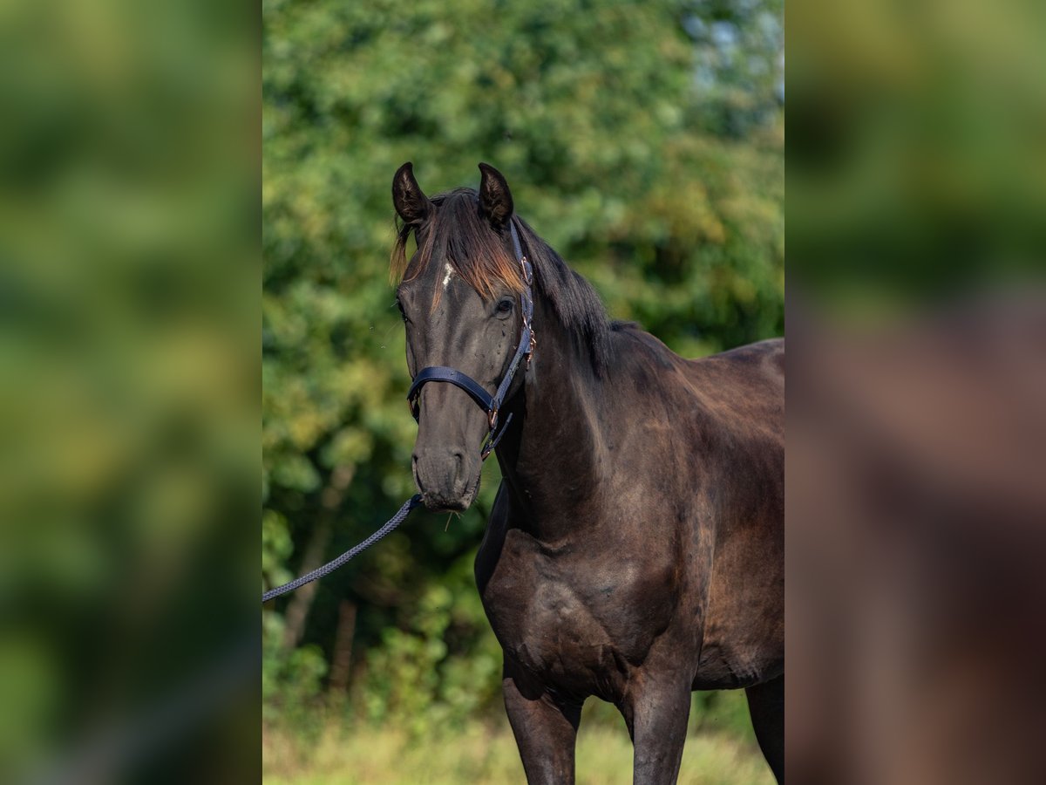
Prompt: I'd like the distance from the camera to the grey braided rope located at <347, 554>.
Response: ~359.2 centimetres

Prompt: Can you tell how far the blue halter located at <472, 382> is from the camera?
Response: ~339.2 centimetres

